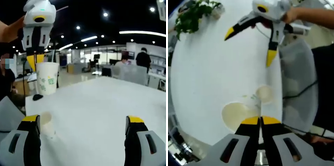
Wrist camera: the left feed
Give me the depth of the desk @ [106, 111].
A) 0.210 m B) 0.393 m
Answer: B
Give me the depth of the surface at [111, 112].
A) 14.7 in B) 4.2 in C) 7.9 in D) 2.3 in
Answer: A
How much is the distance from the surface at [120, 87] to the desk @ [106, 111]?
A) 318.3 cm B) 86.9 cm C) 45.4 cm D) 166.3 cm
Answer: C
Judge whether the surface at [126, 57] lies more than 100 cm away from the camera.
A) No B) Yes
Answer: B
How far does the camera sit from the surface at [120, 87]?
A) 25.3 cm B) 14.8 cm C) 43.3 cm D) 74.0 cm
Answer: D
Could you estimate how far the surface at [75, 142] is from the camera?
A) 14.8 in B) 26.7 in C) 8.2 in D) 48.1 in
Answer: C
